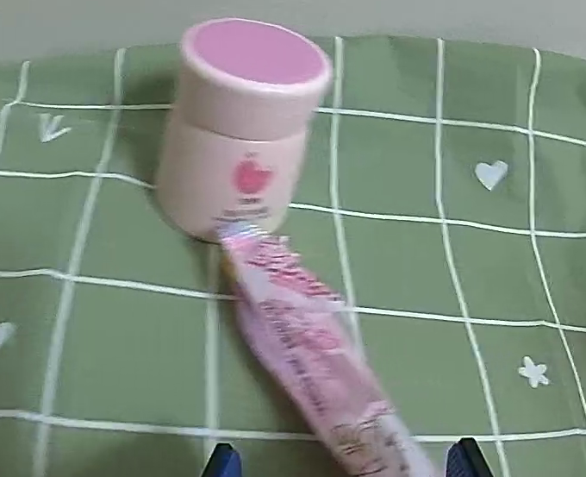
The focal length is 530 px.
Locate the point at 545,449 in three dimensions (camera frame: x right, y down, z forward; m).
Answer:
(0.085, 0.069, 0.153)

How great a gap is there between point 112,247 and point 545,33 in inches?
8.96

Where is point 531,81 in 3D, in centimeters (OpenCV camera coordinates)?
(11.4, -8.2, 23.5)

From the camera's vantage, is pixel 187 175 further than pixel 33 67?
No

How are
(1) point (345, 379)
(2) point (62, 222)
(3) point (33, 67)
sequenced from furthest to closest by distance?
(3) point (33, 67) > (2) point (62, 222) > (1) point (345, 379)

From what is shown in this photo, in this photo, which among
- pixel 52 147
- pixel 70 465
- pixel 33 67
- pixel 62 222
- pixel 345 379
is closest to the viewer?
pixel 70 465

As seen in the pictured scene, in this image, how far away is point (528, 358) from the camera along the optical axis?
0.592 ft

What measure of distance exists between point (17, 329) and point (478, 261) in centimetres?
17.3

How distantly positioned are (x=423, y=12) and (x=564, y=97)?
0.272 ft

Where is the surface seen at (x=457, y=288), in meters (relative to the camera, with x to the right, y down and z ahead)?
(0.063, 0.018, 0.196)

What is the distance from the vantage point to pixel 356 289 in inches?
7.11

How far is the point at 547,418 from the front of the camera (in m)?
0.162

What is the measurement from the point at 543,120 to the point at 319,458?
7.76 inches

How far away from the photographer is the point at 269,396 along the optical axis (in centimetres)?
14.3

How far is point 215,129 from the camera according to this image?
0.537 ft

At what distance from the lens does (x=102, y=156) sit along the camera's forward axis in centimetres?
19.4

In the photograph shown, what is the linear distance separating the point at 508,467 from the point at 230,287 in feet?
0.347

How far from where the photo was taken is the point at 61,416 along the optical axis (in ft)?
0.399

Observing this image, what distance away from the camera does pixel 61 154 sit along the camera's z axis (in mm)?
189

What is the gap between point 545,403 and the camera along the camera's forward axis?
167 mm

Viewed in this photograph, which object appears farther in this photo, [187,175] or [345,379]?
[187,175]

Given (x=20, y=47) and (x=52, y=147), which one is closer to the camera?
(x=52, y=147)

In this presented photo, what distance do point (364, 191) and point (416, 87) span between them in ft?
0.197
